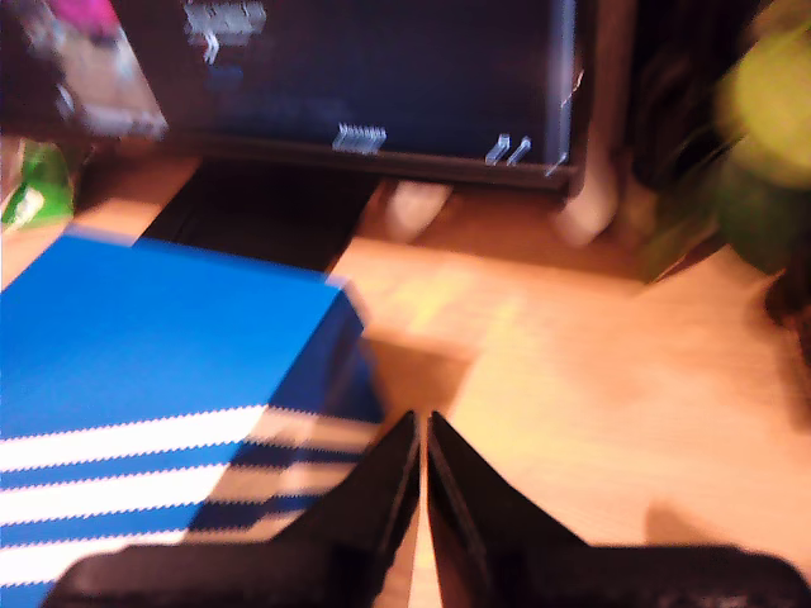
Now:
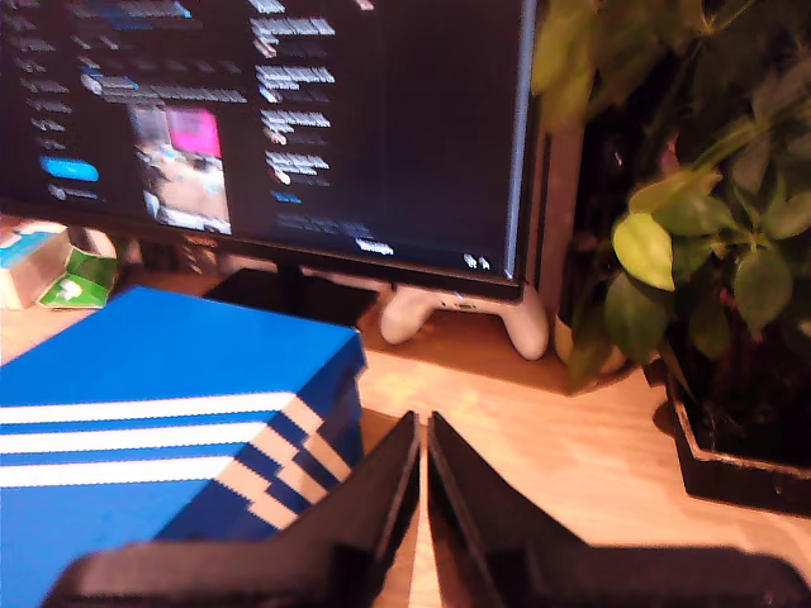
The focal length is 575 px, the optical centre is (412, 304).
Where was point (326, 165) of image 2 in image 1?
[265, 14]
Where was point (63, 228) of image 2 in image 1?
hidden
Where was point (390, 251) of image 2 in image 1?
[387, 137]
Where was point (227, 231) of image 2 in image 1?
[163, 125]
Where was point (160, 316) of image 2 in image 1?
[93, 276]
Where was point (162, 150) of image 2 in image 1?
[48, 23]
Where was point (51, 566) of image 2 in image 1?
out of view
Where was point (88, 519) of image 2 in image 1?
out of view
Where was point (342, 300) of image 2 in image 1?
[346, 176]
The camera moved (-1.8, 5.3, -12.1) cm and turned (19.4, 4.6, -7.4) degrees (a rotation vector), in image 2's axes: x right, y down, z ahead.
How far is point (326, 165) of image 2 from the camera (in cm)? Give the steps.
In image 1: (265, 14)
Lens distortion: small
Corrected for the turn = (265, 14) rotated by (-19.4, -4.6, 7.4) degrees = (257, 209)
Shift in x = 257 − 326 = -69 px
Pixels from centre = 257 − 412 = -155 px
Depth = (focal length × move right − pixels from centre × move ahead) / shift = (575 × (-1.8) − (-155) × (-12.1)) / (-69) = (-1035 − 1875.5) / (-69) = -2910.5 / (-69) = 42.2 cm
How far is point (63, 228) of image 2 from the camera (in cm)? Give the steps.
In image 1: hidden, so can't triangulate
Estimated depth ≈ 70.4 cm
